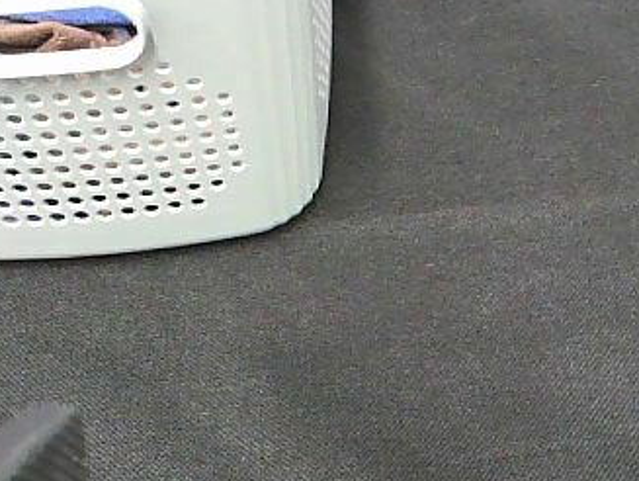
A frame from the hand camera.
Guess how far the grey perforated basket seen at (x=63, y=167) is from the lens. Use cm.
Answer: Roughly 41.9 centimeters from the viewpoint.
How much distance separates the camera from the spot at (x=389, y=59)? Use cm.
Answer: I'd say 55.1 centimeters.
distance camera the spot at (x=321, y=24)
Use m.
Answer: 0.460 meters from the camera.
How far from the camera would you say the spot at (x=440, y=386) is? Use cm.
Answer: That's 41.3 centimeters.
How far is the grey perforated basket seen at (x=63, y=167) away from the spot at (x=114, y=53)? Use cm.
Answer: approx 7.3 centimeters
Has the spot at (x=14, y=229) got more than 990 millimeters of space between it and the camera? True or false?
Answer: False.
